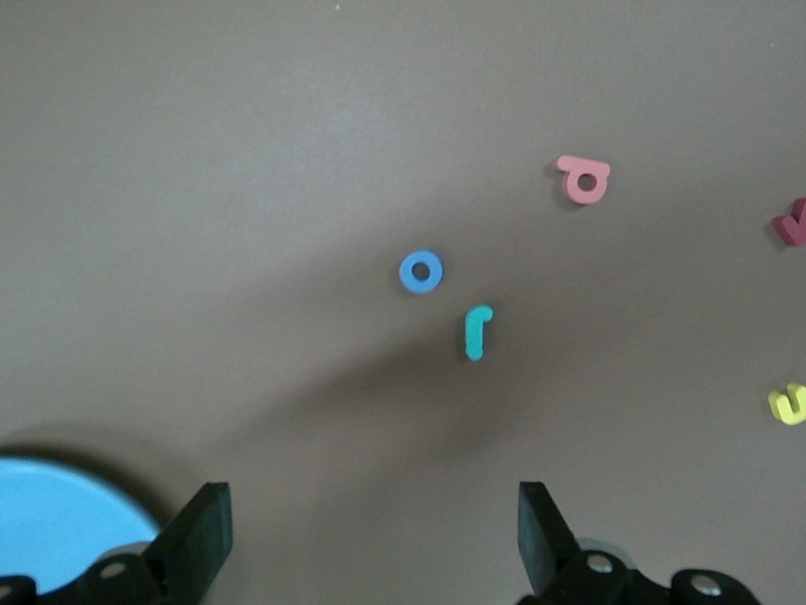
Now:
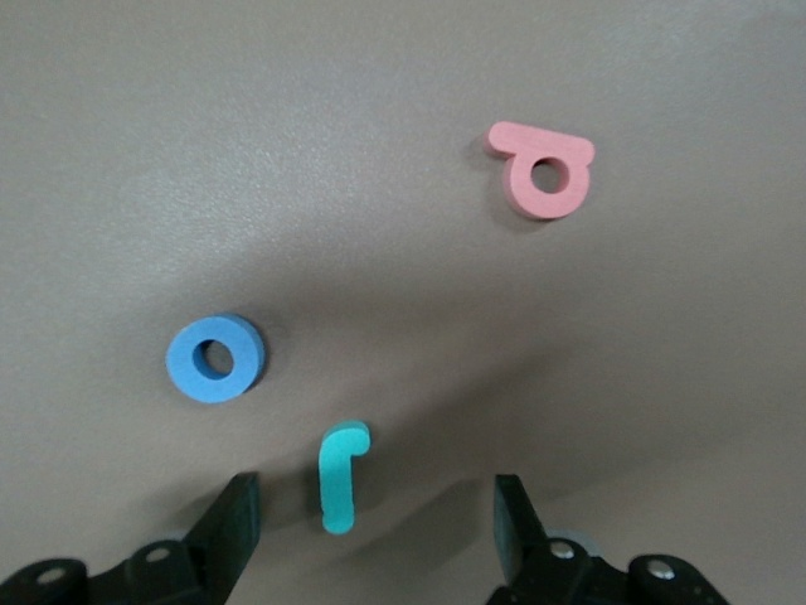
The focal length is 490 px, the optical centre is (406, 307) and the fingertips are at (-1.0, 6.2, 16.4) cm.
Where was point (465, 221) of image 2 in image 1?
[542, 205]
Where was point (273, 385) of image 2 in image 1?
[447, 284]
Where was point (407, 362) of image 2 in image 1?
[512, 273]
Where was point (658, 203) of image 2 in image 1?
[643, 195]
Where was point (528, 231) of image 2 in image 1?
[575, 209]
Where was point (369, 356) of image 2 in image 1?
[493, 270]
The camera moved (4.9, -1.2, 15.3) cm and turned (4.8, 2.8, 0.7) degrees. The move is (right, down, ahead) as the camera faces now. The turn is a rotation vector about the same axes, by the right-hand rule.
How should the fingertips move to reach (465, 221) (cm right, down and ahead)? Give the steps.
Match in image 1: (542, 205)
Lens distortion: small
With the camera's turn undone = (542, 205) rotated by (-4.8, -2.8, -0.7) degrees = (514, 247)
Shift in x = 514 − 465 = 49 px
Pixels from centre = 514 − 406 = 108 px
Depth = (focal length × move right − pixels from centre × move ahead) ÷ shift = (490 × 4.9 − 108 × 15.3) ÷ 49 = (2401 − 1652.4) ÷ 49 = 748.6 ÷ 49 = 15.3 cm
Right of the camera = (x − centre x) × depth ÷ focal length = (465 − 406) × 15.3 ÷ 490 = 1.8 cm
Down from the camera = (y − centre y) × depth ÷ focal length = (221 − 307) × 15.3 ÷ 490 = -2.7 cm
From the fingertips = (right, down, depth) − fingertips = (1.8, -2.7, 15.3) − (-1.0, 6.2, 16.4) = (2.8, -8.9, -1.1) cm
Between the fingers? no
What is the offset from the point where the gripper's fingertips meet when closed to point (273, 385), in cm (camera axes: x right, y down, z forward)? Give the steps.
Match in image 1: (447, 284)
Lens distortion: small
With the camera's turn undone = (447, 284) rotated by (-4.8, -2.8, -0.7) degrees = (423, 325)
Shift in x = 423 − 273 = 150 px
Pixels from centre = 423 − 406 = 17 px
Depth = (focal length × move right − pixels from centre × move ahead) ÷ shift = (490 × 4.9 − 17 × 15.3) ÷ 150 = (2401 − 260.1) ÷ 150 = 2140.9 ÷ 150 = 14.3 cm
Right of the camera = (x − centre x) × depth ÷ focal length = (273 − 406) × 14.3 ÷ 490 = -3.9 cm
Down from the camera = (y − centre y) × depth ÷ focal length = (385 − 307) × 14.3 ÷ 490 = 2.3 cm
From the fingertips = (right, down, depth) − fingertips = (-3.9, 2.3, 14.3) − (-1.0, 6.2, 16.4) = (-2.9, -3.9, -2.1) cm
Between the fingers? no
